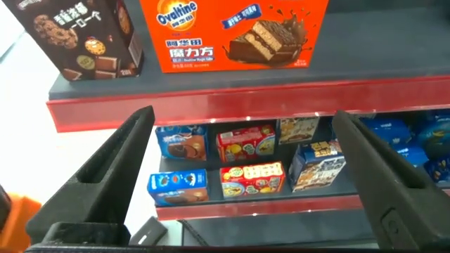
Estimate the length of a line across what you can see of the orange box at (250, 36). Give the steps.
Actual size ≈ 17.0 cm
Edges: (151, 36), (317, 36)
Size in pixels = 317 − 151 = 166 px
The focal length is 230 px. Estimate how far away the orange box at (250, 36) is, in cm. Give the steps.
Depth = focal length × actual size / size in pixels = 230 × 17.0 / 166 = 23.6 cm
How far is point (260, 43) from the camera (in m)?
0.241
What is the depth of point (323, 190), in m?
0.592
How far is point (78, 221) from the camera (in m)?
0.066
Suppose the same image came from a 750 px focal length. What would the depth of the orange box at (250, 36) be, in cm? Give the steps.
Depth = focal length × actual size / size in pixels = 750 × 17.0 / 166 = 76.8 cm
